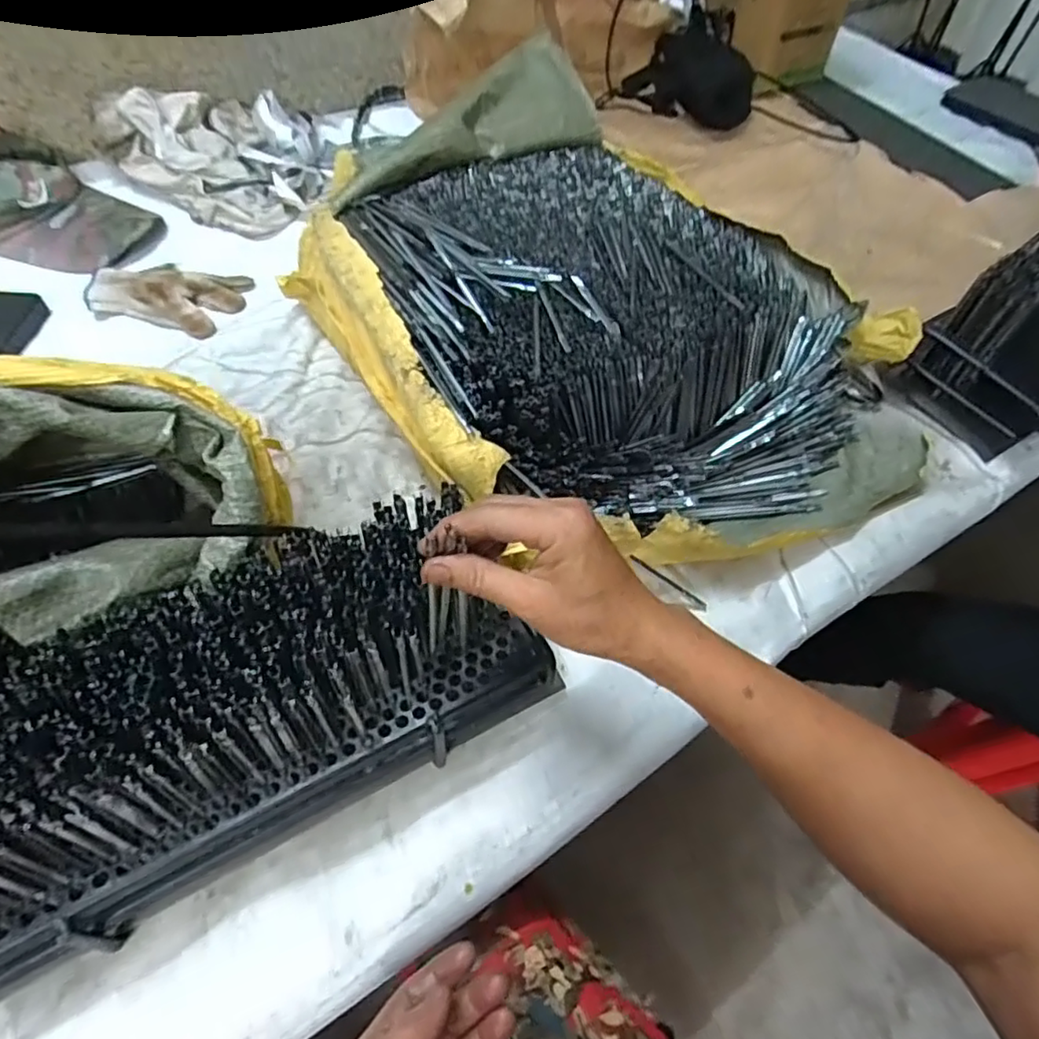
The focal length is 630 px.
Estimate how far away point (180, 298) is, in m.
0.73
